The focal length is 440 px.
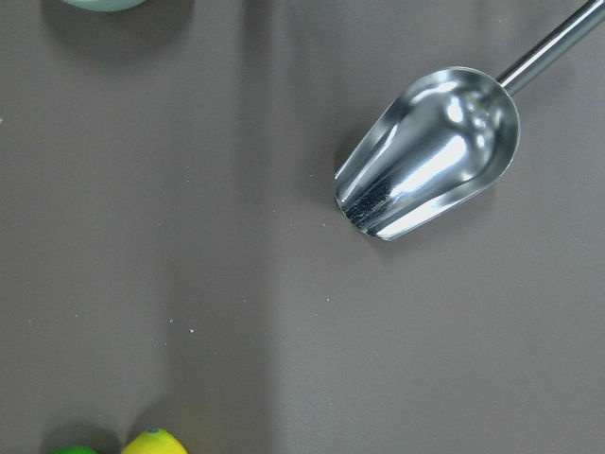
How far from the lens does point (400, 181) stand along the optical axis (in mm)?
351

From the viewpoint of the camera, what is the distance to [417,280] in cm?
36.9

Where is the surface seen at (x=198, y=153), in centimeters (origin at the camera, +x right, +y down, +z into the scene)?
(-9.0, -6.2, 37.5)

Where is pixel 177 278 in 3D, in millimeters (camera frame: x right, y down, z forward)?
(-108, 45, 374)

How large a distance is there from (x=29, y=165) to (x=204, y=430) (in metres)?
0.274

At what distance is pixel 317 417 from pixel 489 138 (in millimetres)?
268

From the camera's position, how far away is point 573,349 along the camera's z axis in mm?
365

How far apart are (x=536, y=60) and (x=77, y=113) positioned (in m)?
0.375

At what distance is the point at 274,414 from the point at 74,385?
174 millimetres

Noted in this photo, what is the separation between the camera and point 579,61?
36.9 cm

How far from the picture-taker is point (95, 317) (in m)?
0.375

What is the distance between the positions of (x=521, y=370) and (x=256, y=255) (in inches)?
9.54

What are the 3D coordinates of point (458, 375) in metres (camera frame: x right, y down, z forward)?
(0.129, 0.126, 0.367)

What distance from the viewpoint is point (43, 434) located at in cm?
37.5

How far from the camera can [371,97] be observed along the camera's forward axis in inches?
14.68

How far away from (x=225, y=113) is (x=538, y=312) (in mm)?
314

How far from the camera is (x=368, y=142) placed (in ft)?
1.146

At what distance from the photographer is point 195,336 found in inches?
14.68
